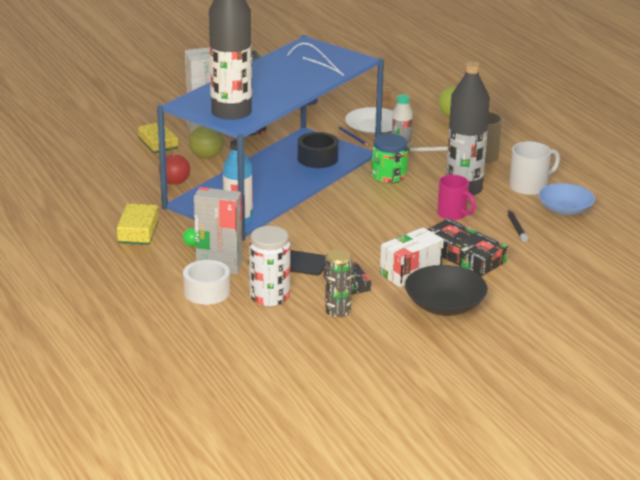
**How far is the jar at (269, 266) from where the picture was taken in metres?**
2.91

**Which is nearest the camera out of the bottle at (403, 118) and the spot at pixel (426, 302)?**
spot at pixel (426, 302)

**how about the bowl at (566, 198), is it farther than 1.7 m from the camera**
Yes

